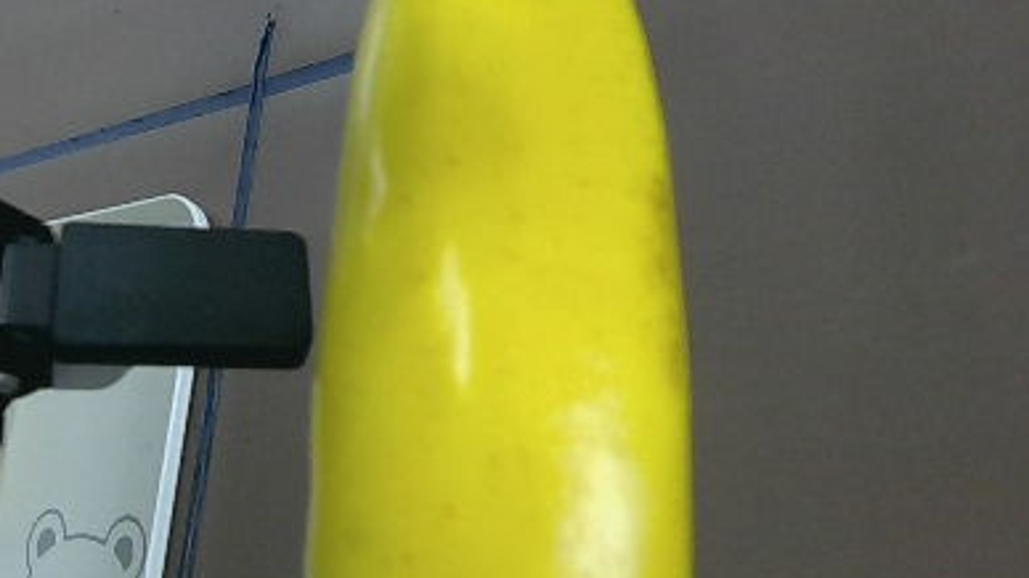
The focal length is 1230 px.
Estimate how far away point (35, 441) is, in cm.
64.9
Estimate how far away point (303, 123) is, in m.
0.570
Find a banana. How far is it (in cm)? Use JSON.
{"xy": [502, 550], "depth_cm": 10.9}
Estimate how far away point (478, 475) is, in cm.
11.2
